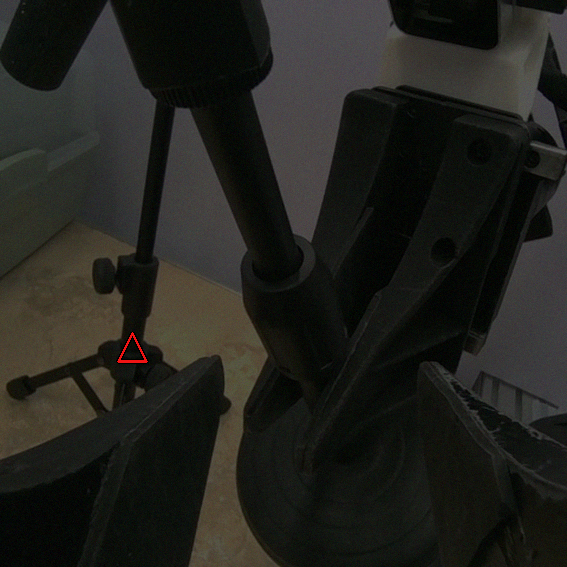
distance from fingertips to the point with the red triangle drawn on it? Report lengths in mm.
230 millimeters.
